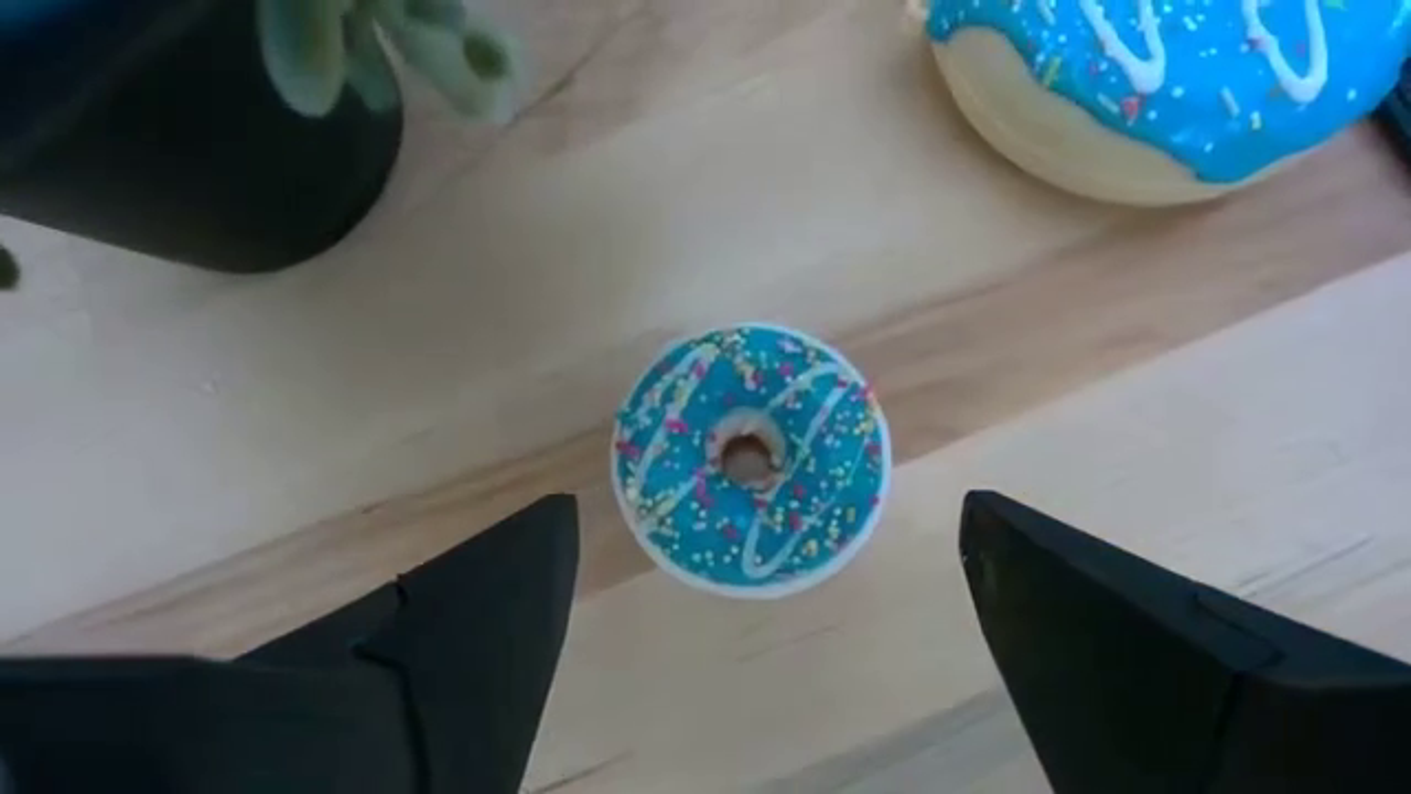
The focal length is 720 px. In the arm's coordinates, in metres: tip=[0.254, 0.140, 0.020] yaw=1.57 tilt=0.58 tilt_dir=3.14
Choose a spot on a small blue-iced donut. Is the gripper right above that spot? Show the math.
Small blue-iced donut: at (750, 459)
Where the gripper would land: (767, 537)
Error right in the picture ≈ -0.003 m
Error up in the picture ≈ 0.014 m
Picture right, in the arm's axes = (cos(yaw), sin(yaw)) = (cos(1.57), sin(1.57)) = (0.001, 1.000)
Picture up, in the arm's axes = (-sin(yaw), cos(yaw)) = (-1.000, 0.001)
Move = error right · picture right + error up · picture up = -0.003 · (0.001, 1.000) + 0.014 · (-1.000, 0.001) = (-0.014, -0.003) m
New position = tip + move = (0.254, 0.140) + (-0.014, -0.003) = (0.240, 0.137) m
Distance to move = √((-0.014)² + (-0.003)²) = 0.014 m
Lined up (within 0.02 m)? 0.014 < 0.02, so yes
